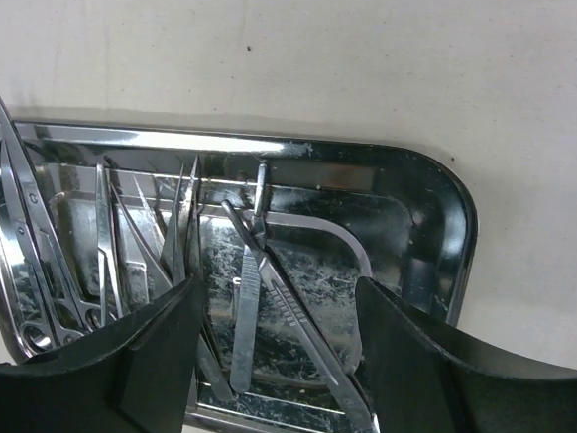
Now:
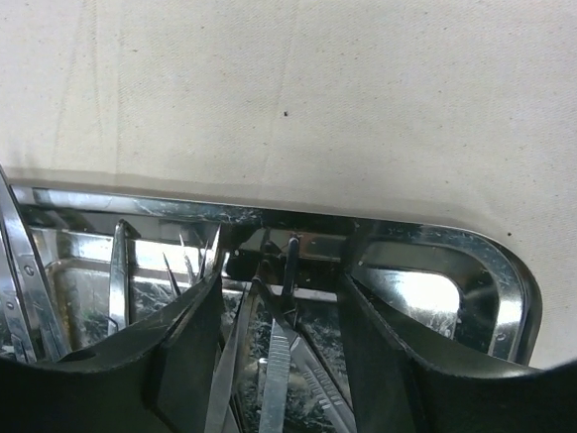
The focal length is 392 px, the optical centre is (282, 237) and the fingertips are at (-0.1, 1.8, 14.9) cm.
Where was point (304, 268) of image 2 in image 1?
[270, 191]
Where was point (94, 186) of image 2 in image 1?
[88, 122]
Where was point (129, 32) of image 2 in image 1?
out of view
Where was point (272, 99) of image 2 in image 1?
[236, 35]
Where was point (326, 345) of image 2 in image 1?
[291, 266]
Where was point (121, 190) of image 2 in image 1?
[111, 124]
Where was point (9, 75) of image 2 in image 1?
[12, 20]
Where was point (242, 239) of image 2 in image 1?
[216, 167]
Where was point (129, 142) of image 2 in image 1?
[116, 79]
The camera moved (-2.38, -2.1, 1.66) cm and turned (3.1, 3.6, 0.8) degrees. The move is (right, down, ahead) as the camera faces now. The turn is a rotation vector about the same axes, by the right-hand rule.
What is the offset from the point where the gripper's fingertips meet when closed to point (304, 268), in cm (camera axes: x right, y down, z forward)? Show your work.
In image 1: (270, 191)
Lens distortion: small
Corrected for the turn = (270, 191) rotated by (-3.1, -3.6, -0.8) degrees = (245, 213)
Disparity in x = 245 − 304 = -59 px
Pixels from centre = 245 − 282 = -37 px
Depth = (focal length × move right − pixels from centre × move ahead) / disparity = (392 × (-2.38) − (-37) × 1.66) / (-59) = (-932.96 − (-61.42)) / (-59) = -871.54 / (-59) = 14.8 cm
Right of the camera = (x − centre x) × depth / focal length = (304 − 282) × 14.8 / 392 = 0.8 cm
Down from the camera = (y − centre y) × depth / focal length = (268 − 237) × 14.8 / 392 = 1.2 cm
From the fingertips = (right, down, depth) − fingertips = (0.8, 1.2, 14.8) − (-0.1, 1.8, 14.9) = (0.9, -0.6, -0.1) cm
Between the fingers? yes
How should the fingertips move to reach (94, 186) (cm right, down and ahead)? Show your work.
In image 1: (88, 122)
Lens distortion: small
Corrected for the turn = (88, 122) rotated by (-3.1, -3.6, -0.8) degrees = (58, 144)
Disparity in y = 144 − 186 = -42 px
Pixels from centre = 144 − 237 = -93 px
Depth = (focal length × move down − pixels from centre × move ahead) / disparity = (392 × (-2.1) − (-93) × 1.66) / (-42) = (-823.2 − (-154.38)) / (-42) = -668.82 / (-42) = 15.9 cm
Right of the camera = (x − centre x) × depth / focal length = (94 − 282) × 15.9 / 392 = -7.6 cm
Down from the camera = (y − centre y) × depth / focal length = (186 − 237) × 15.9 / 392 = -2.1 cm
From the fingertips = (right, down, depth) − fingertips = (-7.6, -2.1, 15.9) − (-0.1, 1.8, 14.9) = (-7.5, -3.9, 1.0) cm
Between the fingers? no
